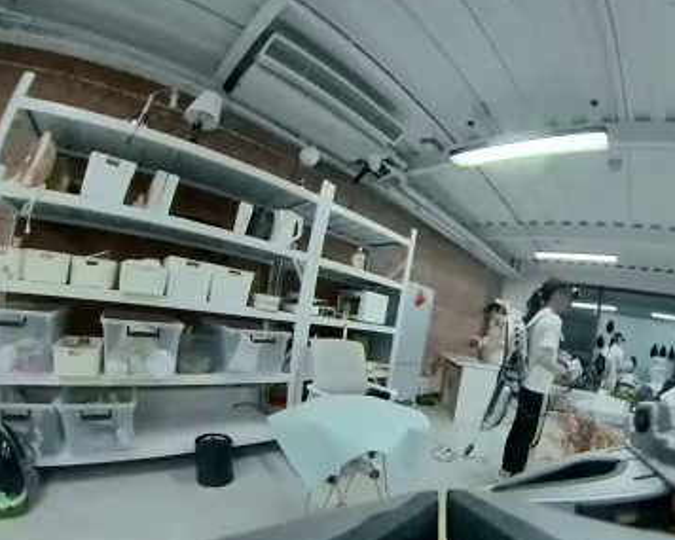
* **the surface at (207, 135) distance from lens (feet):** 7.5
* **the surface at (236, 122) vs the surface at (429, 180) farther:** surface at (429, 180)
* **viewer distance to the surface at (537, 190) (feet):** 8.9
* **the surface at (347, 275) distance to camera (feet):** 8.3
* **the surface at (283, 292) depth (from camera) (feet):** 8.4
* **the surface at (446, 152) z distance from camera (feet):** 8.6
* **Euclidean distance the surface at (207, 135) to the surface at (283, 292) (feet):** 4.5
